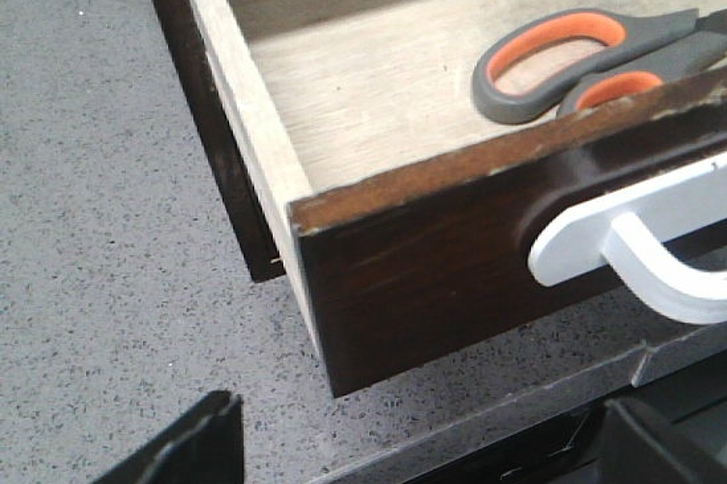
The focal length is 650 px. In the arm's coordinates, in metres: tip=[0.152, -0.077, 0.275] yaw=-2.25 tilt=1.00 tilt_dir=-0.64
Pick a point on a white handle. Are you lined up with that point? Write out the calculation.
White handle: at (706, 294)
Going straight down, the gripper lands: below the picture
Error right in the picture ≈ 0.063 m
Error up in the picture ≈ 0.039 m
Picture right, in the arm's axes = (cos(yaw), sin(yaw)) = (cos(-2.25), sin(-2.25)) = (-0.628, -0.778)
Picture up, in the arm's axes = (-sin(yaw), cos(yaw)) = (0.778, -0.628)
Move = error right × picture right + error up × picture up = 0.063 × (-0.628, -0.778) + 0.039 × (0.778, -0.628) = (-0.009, -0.074) m
Target = tip + move = (0.152, -0.077) + (-0.009, -0.074) = (0.143, -0.151) m
Length of the move = √((-0.009)² + (-0.074)²) = 0.075 m
Lined up (within 0.02 m)? 0.075 ≥ 0.02, so no
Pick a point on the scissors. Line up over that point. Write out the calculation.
Scissors: at (581, 57)
Going straight down, the gripper lands: below the picture
Error right in the picture ≈ 0.063 m
Error up in the picture ≈ 0.191 m
Picture right, in the arm's axes = (cos(yaw), sin(yaw)) = (cos(-2.25), sin(-2.25)) = (-0.628, -0.778)
Picture up, in the arm's axes = (-sin(yaw), cos(yaw)) = (0.778, -0.628)
Move = error right × picture right + error up × picture up = 0.063 × (-0.628, -0.778) + 0.191 × (0.778, -0.628) = (0.109, -0.169) m
Target = tip + move = (0.152, -0.077) + (0.109, -0.169) = (0.261, -0.246) m
Length of the move = √(0.109² + (-0.169)²) = 0.201 m
Lined up before moving (within 0.02 m)? 0.201 ≥ 0.02, so no
